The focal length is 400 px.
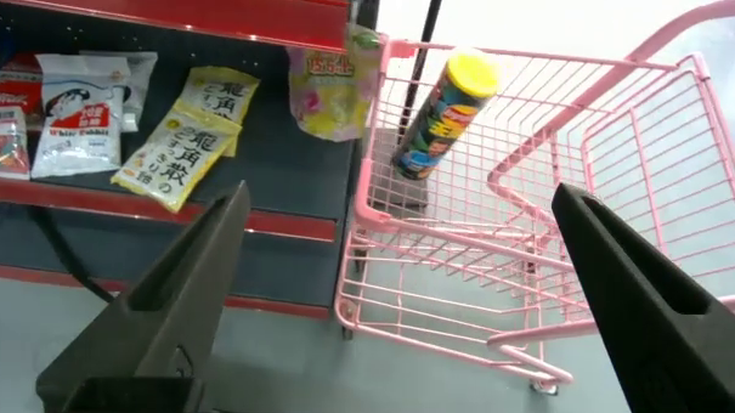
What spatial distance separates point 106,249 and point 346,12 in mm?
991

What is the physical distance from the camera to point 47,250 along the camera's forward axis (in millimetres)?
1003

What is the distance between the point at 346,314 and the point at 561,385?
24.87 inches

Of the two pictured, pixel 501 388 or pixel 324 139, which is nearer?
pixel 324 139

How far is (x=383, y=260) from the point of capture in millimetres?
1154

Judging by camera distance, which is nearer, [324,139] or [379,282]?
[324,139]

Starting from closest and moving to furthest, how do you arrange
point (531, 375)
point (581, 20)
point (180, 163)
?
point (180, 163) < point (531, 375) < point (581, 20)

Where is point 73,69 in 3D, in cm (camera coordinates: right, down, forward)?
(-50.9, -23.7, 69.6)

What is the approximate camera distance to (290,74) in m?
0.698

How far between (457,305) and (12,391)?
1.146 metres

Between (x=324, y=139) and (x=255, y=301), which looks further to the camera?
(x=255, y=301)

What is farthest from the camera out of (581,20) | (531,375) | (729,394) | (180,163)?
(581,20)

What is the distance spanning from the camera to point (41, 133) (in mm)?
676

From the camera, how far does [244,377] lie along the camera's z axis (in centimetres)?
102.6

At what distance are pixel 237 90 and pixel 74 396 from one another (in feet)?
2.518

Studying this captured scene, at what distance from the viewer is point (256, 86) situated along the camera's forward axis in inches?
30.45

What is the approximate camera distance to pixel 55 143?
66.1 cm

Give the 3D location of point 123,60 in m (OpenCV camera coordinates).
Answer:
(-0.429, -0.258, 0.706)

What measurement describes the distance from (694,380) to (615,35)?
222.7 cm

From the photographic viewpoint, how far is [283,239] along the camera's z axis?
1.065 metres

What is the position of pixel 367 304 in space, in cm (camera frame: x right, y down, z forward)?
(0.0, 27.0, 110.0)

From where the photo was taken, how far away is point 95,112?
67.3 centimetres

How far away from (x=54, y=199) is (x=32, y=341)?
0.596 m
